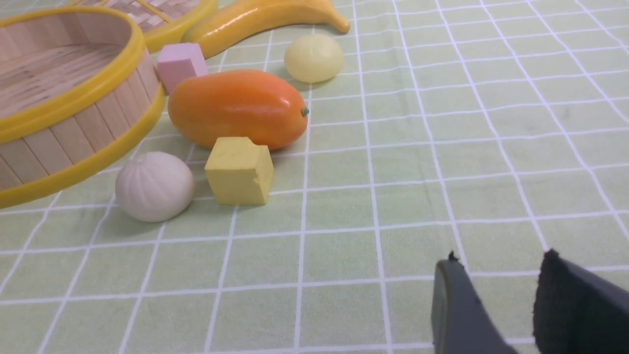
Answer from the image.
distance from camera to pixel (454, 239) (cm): 26
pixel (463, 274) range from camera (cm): 10
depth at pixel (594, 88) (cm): 34
